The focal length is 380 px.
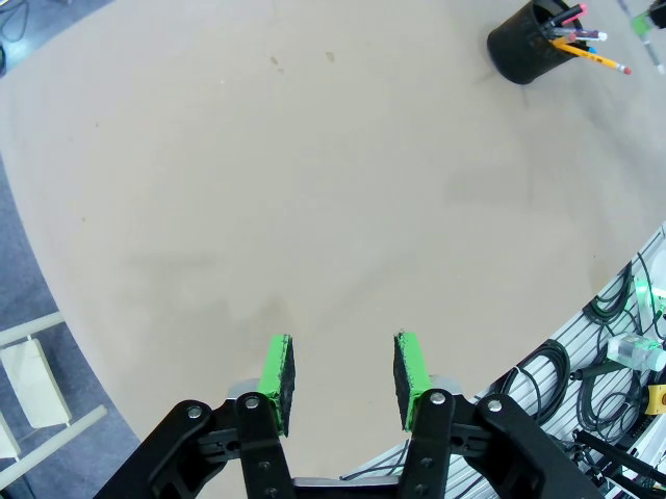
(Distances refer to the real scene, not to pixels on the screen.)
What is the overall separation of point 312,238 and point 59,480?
1.560 m

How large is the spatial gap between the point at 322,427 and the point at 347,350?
9.1 cm

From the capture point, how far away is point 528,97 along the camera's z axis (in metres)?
0.395

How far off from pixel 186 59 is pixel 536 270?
45.4 cm

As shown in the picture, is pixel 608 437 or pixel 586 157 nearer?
pixel 586 157

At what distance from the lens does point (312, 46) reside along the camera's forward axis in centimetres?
34.8

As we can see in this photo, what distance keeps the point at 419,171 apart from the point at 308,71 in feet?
0.501

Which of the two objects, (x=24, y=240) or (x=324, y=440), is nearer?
(x=324, y=440)

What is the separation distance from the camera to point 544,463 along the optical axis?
0.233 feet

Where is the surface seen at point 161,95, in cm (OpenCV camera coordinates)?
(-16.9, -15.8, 32.5)

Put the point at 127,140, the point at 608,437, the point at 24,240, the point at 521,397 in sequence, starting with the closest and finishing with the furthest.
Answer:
the point at 127,140, the point at 521,397, the point at 608,437, the point at 24,240

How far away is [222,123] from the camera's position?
0.338 meters

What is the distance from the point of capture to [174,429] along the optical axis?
88 millimetres

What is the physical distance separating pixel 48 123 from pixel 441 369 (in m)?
0.507

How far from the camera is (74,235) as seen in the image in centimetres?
31.6

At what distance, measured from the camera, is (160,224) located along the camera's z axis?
0.333m

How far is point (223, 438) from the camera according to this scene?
9.5 centimetres

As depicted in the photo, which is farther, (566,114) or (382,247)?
(566,114)

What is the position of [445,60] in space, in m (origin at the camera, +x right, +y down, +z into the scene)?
(0.128, -0.218, 0.373)

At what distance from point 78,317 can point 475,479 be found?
0.673 metres

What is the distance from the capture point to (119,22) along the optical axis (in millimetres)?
308

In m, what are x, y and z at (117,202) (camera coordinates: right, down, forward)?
(-0.209, -0.051, 0.324)

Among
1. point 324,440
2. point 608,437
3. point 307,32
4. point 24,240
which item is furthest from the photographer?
point 24,240
